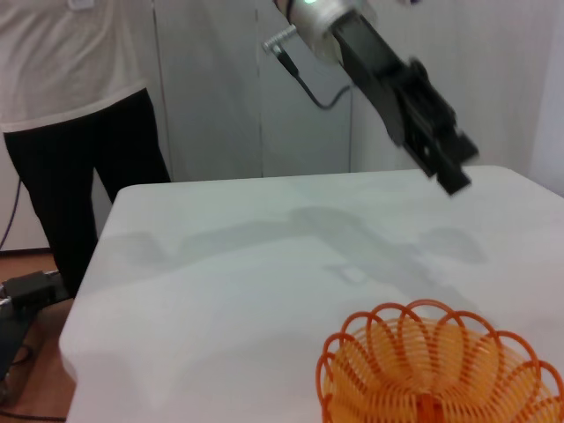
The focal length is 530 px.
* **viewer distance to the spot at pixel [396, 244]:** 60.5 centimeters
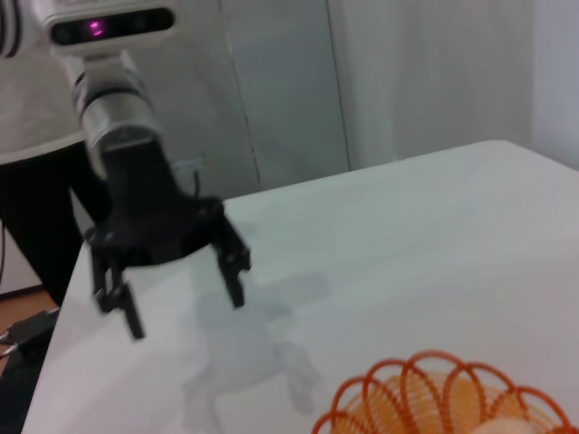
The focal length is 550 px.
* **viewer distance to the spot at pixel [543, 240]:** 53.7 centimeters
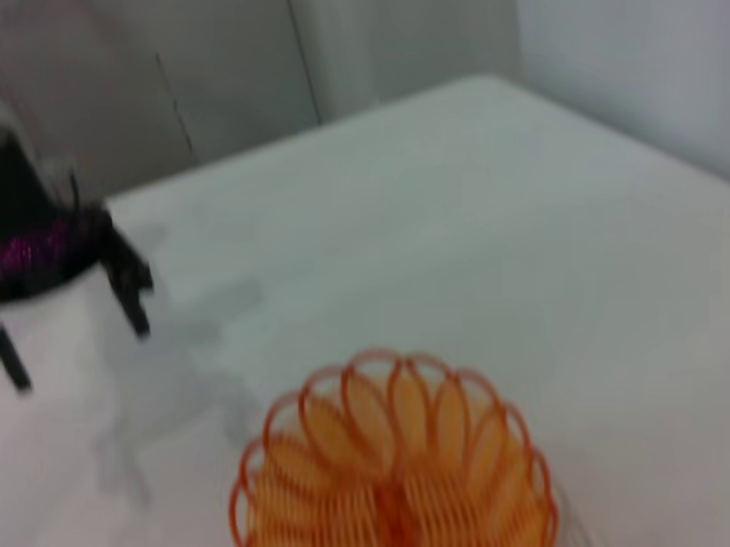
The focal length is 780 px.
* **viewer distance to the spot at pixel [216, 134]:** 188.0 centimeters
